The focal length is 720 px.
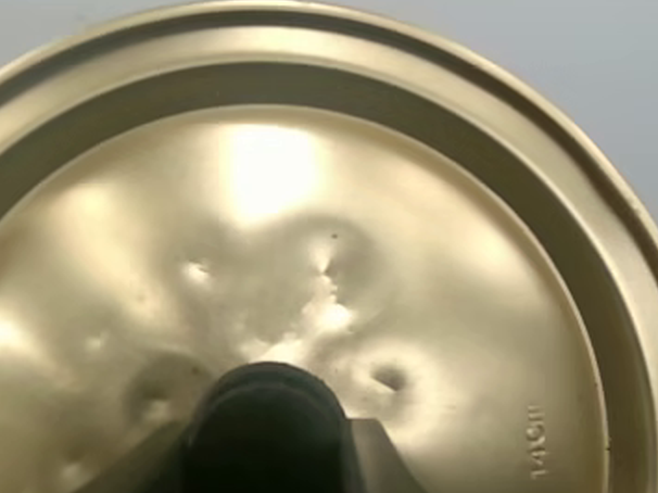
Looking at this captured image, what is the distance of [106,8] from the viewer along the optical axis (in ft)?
1.402

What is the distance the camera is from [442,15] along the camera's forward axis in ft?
1.375

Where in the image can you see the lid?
(247,293)

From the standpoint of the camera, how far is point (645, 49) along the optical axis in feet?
1.353

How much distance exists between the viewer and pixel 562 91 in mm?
410

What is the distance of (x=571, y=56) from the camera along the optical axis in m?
0.412

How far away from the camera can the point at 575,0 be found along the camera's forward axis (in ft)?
1.367
